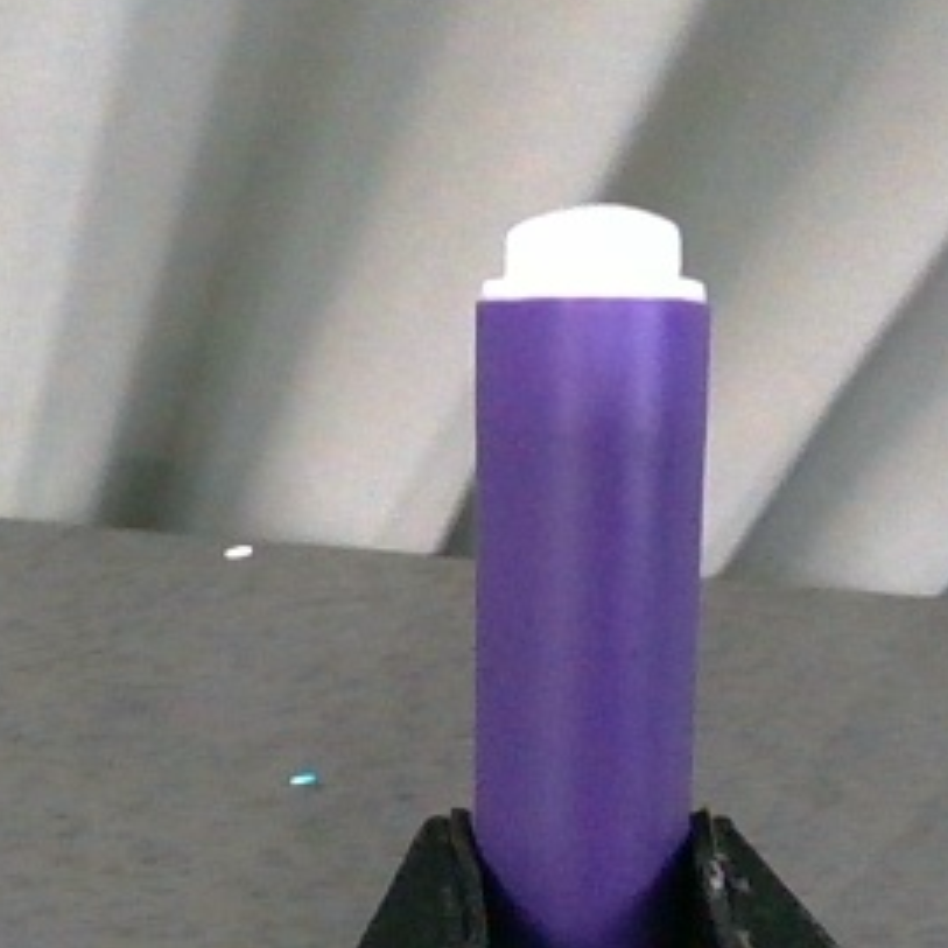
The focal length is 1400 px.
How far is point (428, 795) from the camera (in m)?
0.415
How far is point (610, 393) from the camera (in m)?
0.085
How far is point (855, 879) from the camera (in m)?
0.460
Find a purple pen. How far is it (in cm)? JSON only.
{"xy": [589, 330], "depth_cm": 8.4}
